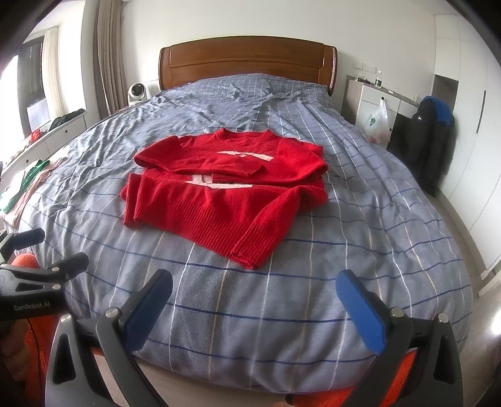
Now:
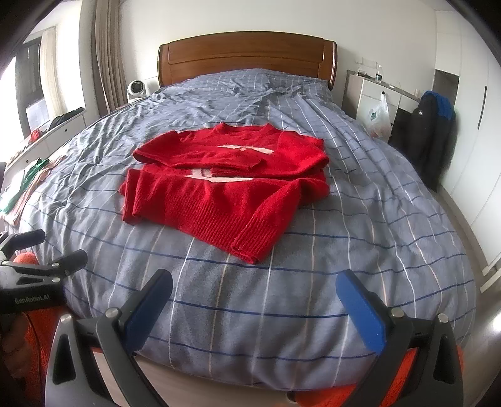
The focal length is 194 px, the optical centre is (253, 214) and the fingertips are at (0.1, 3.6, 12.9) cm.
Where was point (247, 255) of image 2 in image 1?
[247, 261]
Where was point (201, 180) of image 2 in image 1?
[201, 186]
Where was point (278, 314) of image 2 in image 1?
[277, 319]
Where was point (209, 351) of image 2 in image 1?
[208, 354]
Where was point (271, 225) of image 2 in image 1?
[270, 232]
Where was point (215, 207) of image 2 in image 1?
[215, 213]
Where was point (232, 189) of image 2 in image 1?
[232, 195]
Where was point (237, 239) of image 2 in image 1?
[237, 245]
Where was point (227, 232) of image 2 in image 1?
[227, 238]
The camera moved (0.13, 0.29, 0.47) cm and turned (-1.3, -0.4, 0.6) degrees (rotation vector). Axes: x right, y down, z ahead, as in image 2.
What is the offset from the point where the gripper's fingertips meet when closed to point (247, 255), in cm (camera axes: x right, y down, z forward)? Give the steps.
Same point in image 1: (247, 261)
Lens distortion: small
Without the rotation = (247, 261) rotated by (1.3, 0.4, -0.6) degrees = (249, 256)
Parallax in x = 249 - 247 = 2 px, too small to triangulate
Estimated depth ≈ 21.1 cm
Right of the camera = (x - centre x) × depth / focal length = (247 - 253) × 21.1 / 194 = -0.7 cm
Down from the camera = (y - centre y) × depth / focal length = (255 - 214) × 21.1 / 194 = 4.5 cm
From the fingertips = (right, down, depth) - fingertips = (-0.7, 4.5, 21.1) - (0.1, 3.6, 12.9) = (-0.8, 0.9, 8.2) cm
Between the fingers? no
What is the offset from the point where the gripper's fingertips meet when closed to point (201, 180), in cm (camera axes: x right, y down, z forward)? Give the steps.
Same point in image 1: (201, 186)
Lens distortion: small
Without the rotation = (201, 186) rotated by (1.3, 0.4, -0.6) degrees = (202, 182)
Parallax in y = 182 - 180 = 2 px, too small to triangulate
Estimated depth ≈ 28.0 cm
Right of the camera ≈ -7.9 cm
Down from the camera ≈ -5.0 cm
From the fingertips = (right, down, depth) - fingertips = (-7.9, -5.0, 28.0) - (0.1, 3.6, 12.9) = (-8.0, -8.6, 15.1) cm
Between the fingers? no
